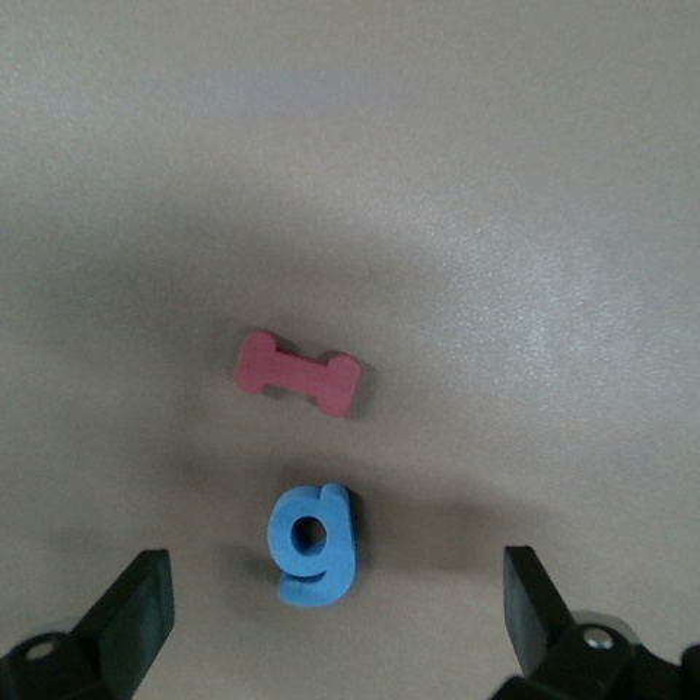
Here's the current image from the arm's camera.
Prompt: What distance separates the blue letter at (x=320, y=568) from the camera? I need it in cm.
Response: About 15.7 centimetres

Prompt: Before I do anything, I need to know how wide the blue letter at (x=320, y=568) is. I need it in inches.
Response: About 0.9 inches

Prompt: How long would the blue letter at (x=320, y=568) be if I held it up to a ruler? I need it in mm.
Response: About 34 millimetres

